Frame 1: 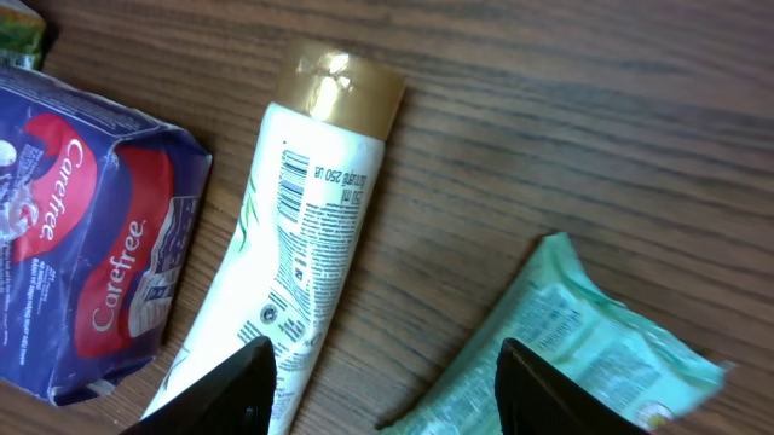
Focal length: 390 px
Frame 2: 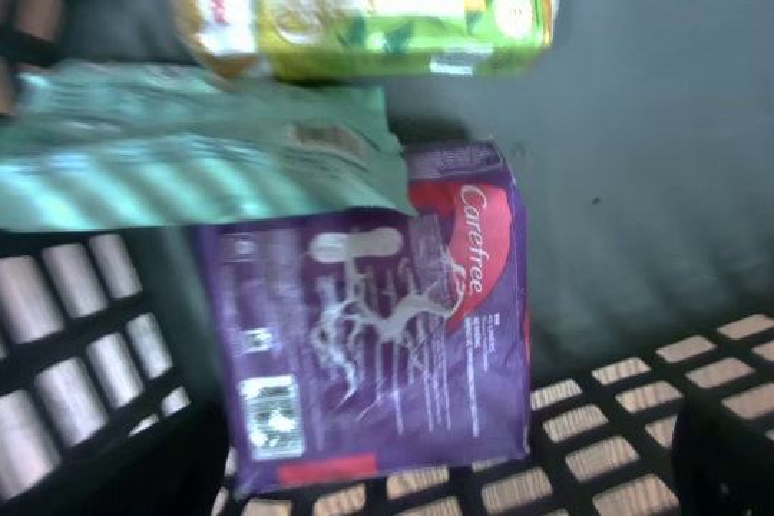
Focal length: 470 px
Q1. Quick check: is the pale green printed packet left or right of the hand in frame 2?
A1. left

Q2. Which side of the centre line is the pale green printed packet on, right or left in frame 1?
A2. right

